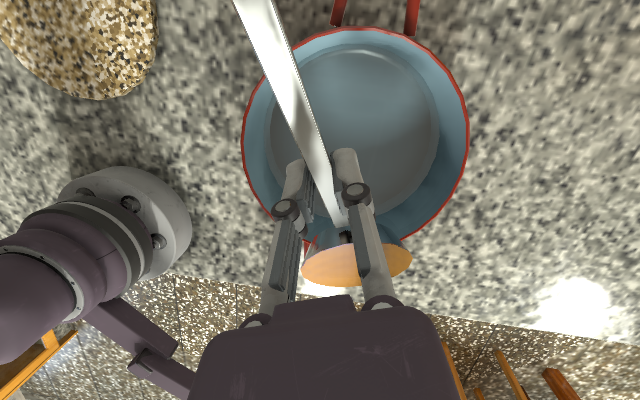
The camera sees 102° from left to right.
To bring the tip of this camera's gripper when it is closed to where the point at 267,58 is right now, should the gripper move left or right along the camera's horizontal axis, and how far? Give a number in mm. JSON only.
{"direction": "left", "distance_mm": 19}

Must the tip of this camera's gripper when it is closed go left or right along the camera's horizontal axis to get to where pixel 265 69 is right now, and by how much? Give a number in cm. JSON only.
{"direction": "left", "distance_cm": 2.0}

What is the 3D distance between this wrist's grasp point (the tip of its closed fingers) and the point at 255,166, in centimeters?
15.3

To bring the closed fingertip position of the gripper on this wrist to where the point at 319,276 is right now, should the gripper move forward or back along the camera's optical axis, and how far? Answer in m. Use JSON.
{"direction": "forward", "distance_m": 0.075}

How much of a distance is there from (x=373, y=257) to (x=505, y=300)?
46.3cm

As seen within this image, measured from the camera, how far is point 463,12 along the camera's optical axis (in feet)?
0.890

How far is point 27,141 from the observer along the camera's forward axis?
367 mm

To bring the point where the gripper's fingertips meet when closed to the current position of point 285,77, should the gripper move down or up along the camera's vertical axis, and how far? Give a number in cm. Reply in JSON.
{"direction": "up", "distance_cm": 3.5}

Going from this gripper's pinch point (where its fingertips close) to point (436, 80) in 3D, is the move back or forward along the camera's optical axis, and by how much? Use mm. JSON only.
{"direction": "forward", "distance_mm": 99}

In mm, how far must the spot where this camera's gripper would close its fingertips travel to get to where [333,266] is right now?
84

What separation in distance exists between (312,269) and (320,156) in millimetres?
101

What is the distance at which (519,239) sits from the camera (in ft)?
1.217

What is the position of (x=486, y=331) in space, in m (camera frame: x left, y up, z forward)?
(-1.023, -0.808, 1.593)

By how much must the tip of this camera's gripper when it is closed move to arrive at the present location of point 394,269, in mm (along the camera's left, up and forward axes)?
(-57, -63, 74)

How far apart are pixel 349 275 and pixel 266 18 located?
0.177m

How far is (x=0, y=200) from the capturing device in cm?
41.2

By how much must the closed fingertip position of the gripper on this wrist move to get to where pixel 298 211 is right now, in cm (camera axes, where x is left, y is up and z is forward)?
(1.1, -1.3, -2.1)

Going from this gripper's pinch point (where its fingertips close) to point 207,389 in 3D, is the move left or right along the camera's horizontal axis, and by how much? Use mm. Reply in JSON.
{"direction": "left", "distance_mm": 24}

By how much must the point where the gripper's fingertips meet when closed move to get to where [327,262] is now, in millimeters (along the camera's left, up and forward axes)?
(-4, -53, 55)

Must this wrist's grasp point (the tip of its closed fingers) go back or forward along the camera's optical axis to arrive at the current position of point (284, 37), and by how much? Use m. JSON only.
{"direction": "back", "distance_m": 0.048}
